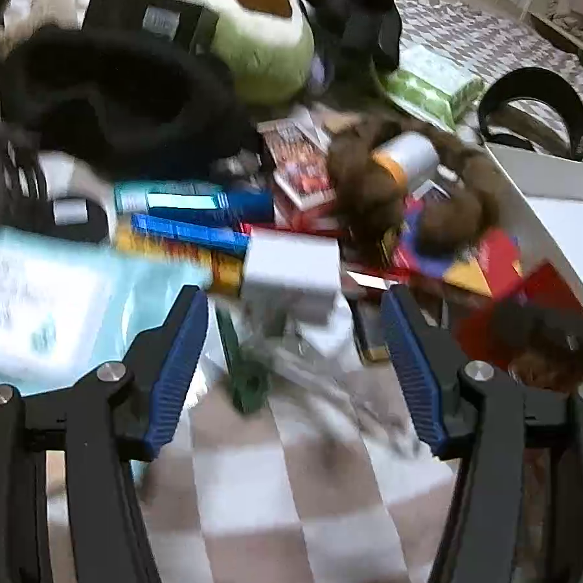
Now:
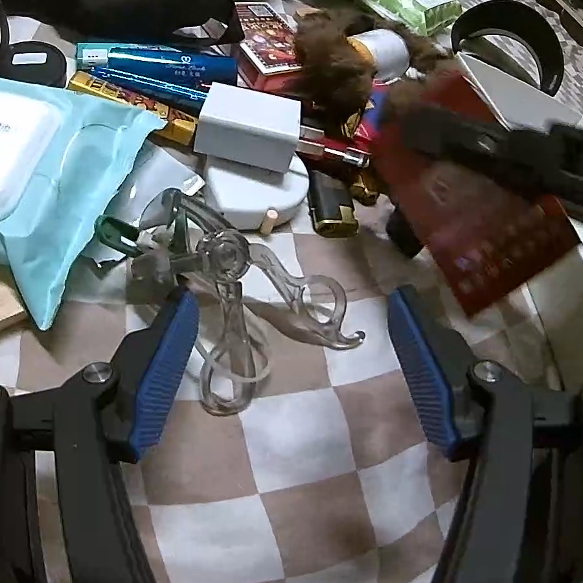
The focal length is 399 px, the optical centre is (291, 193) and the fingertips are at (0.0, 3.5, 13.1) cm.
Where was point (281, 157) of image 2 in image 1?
[324, 305]
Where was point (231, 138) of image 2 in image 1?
[276, 293]
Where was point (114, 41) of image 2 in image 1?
[150, 179]
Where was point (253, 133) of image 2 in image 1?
[297, 290]
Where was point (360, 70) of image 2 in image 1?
[392, 198]
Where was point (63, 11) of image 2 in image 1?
[95, 154]
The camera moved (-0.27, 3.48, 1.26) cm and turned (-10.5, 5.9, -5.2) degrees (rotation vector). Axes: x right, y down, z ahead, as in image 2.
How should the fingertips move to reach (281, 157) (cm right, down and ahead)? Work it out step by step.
Match in image 1: (324, 305)
Lens distortion: small
Without the rotation = (324, 305) rotated by (10.5, -5.9, 5.2) degrees = (276, 230)
Parallax in y = 230 - 157 = 73 px
Pixels from centre = 230 - 193 = 37 px
Depth = (focal length * move down - pixels from centre * move ahead) / parallax = (399 * 3.48 - 37 * 1.26) / 73 = (1388.52 - 46.62) / 73 = 1341.9 / 73 = 18.4 cm
Right of the camera = (x - centre x) * depth / focal length = (281 - 291) * 18.4 / 399 = -0.5 cm
Down from the camera = (y - centre y) * depth / focal length = (157 - 193) * 18.4 / 399 = -1.7 cm
Offset = (right, down, depth) - fingertips = (-0.5, -1.7, 18.4) - (0.0, 3.5, 13.1) = (-0.5, -5.2, 5.3) cm
Between the fingers? no
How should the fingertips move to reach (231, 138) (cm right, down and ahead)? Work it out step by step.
Match in image 1: (276, 293)
Lens distortion: small
Without the rotation = (276, 293) rotated by (10.5, -5.9, 5.2) degrees = (230, 215)
Parallax in y = 215 - 138 = 77 px
Pixels from centre = 215 - 193 = 22 px
Depth = (focal length * move down - pixels from centre * move ahead) / parallax = (399 * 3.48 - 22 * 1.26) / 77 = (1388.52 - 27.72) / 77 = 1360.8 / 77 = 17.7 cm
Right of the camera = (x - centre x) * depth / focal length = (231 - 291) * 17.7 / 399 = -2.7 cm
Down from the camera = (y - centre y) * depth / focal length = (138 - 193) * 17.7 / 399 = -2.4 cm
Offset = (right, down, depth) - fingertips = (-2.7, -2.4, 17.7) - (0.0, 3.5, 13.1) = (-2.7, -5.9, 4.6) cm
Between the fingers? no
